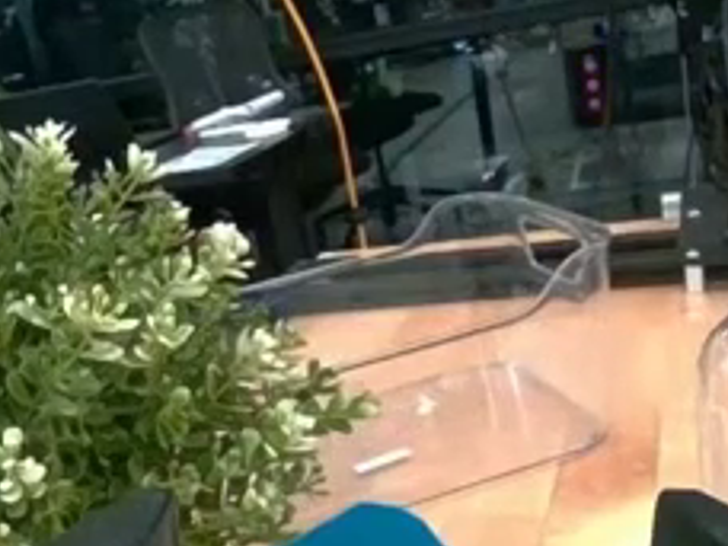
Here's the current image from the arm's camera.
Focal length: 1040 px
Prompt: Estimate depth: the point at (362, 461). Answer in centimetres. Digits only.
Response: 54.9

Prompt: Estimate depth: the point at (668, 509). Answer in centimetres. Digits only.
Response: 10.3

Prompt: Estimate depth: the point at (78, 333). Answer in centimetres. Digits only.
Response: 23.1

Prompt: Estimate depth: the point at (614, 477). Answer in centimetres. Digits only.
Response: 49.1

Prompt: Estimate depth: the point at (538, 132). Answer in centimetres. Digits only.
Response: 300.1

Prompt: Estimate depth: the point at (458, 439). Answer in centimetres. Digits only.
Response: 55.7

